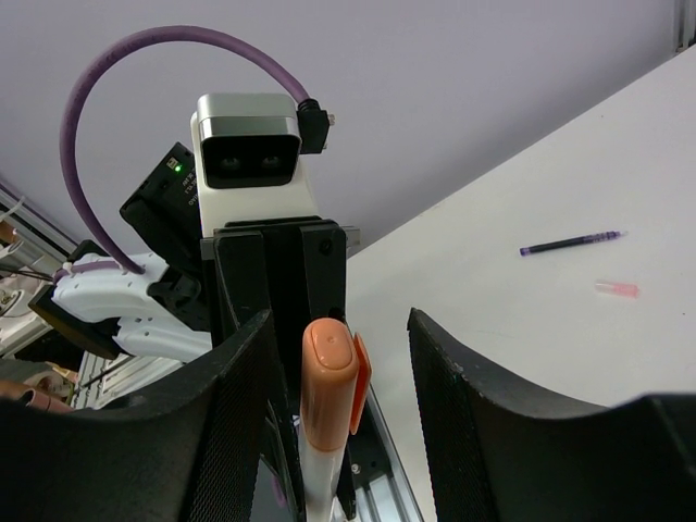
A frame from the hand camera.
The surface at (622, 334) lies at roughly 43.8 centimetres from the camera.
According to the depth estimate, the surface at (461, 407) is 8.2 centimetres from the camera.
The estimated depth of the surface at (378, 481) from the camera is 45.8 centimetres.
